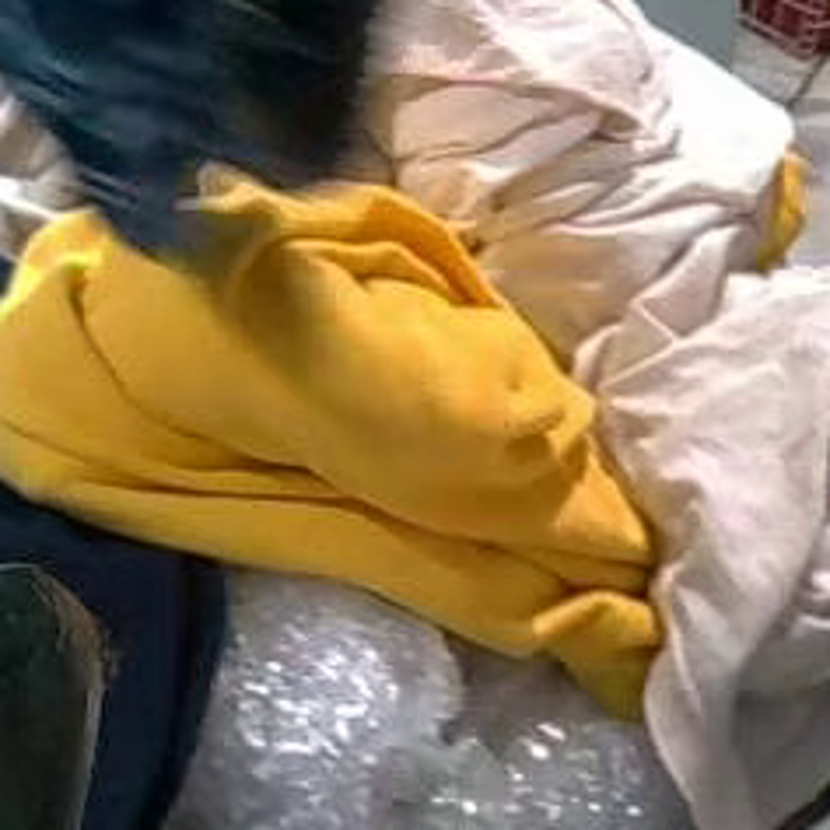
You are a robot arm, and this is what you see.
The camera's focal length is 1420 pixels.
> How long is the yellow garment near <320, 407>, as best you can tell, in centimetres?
15.5 centimetres
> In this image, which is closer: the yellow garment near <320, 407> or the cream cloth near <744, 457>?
The yellow garment
